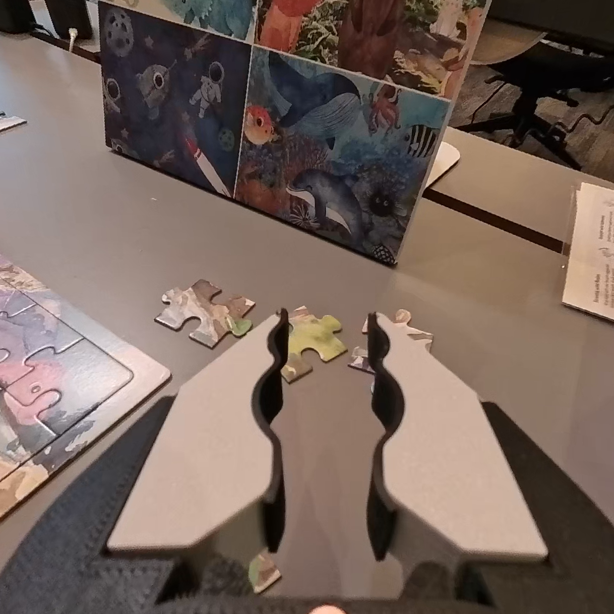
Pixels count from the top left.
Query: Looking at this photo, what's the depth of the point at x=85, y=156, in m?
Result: Looks like 0.409 m.
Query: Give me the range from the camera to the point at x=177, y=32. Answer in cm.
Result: Depth: 34.3 cm.
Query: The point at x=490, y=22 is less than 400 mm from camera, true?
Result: yes
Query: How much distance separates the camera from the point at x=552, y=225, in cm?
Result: It's about 37.2 cm away.
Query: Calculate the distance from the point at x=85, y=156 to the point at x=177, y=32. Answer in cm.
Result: It comes to 14.4 cm.
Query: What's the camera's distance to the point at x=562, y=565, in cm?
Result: The point at x=562, y=565 sits about 5.4 cm away.
